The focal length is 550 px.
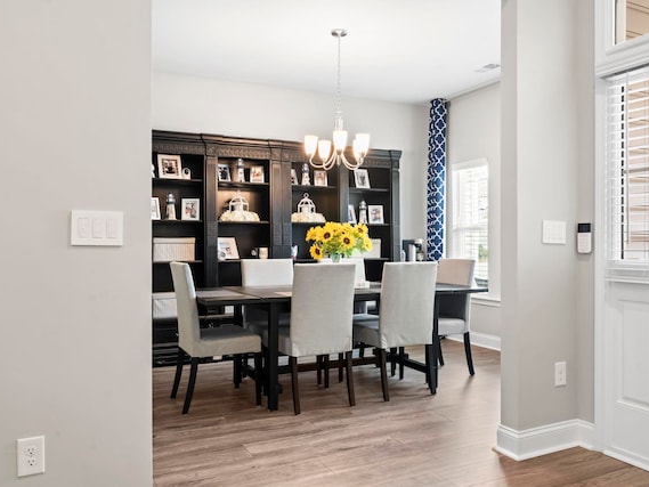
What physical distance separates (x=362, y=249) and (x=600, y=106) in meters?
2.04

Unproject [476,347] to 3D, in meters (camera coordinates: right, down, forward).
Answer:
(1.73, 1.18, 6.24)

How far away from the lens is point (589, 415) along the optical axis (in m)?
2.97

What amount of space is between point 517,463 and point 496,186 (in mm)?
3889

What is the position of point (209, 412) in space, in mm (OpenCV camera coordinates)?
(-776, 1138, 3714)

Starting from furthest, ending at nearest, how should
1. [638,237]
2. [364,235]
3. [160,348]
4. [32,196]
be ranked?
[160,348]
[364,235]
[638,237]
[32,196]

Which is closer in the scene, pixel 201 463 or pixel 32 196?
pixel 32 196

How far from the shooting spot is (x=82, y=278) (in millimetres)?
1945

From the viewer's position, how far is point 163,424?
3.45 m

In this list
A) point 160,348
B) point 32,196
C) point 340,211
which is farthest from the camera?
point 340,211

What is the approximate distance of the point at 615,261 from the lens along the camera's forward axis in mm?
2824

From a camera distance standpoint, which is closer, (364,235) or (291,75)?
(364,235)

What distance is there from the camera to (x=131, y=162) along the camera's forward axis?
6.60 feet

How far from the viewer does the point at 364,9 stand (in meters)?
4.26

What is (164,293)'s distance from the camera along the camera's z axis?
18.0ft

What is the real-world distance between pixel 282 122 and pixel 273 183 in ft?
2.67

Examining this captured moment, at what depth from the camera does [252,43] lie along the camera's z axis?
498 centimetres

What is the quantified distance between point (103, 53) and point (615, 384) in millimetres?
2828

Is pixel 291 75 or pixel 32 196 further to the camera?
pixel 291 75

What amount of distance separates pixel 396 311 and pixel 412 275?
296 millimetres

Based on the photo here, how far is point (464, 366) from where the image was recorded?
516 cm

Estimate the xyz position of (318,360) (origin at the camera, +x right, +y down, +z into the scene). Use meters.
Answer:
(-0.05, 0.96, 4.47)

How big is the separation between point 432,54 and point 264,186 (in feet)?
7.58
